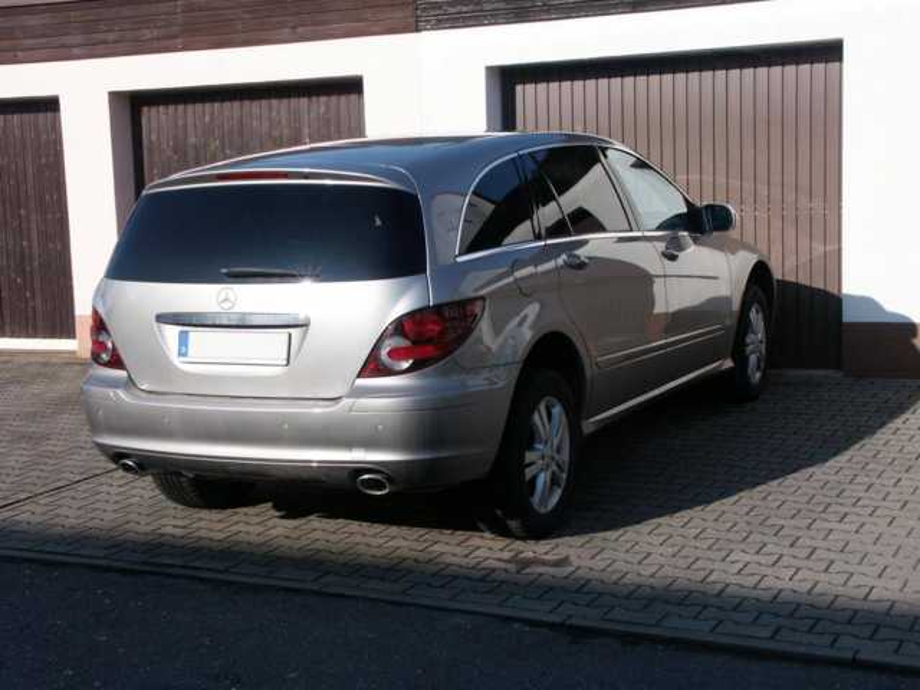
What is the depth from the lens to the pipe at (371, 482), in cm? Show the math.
Edge pixels: (355, 484), (391, 484)
True size parallel to the image plane ≈ 14.4 cm
Size in pixels = 391 - 355 = 36 px
Focal length ≈ 1590 px
Distance = focal length · true size / size in pixels = 1590 · 14.4 / 36 = 636.0 cm
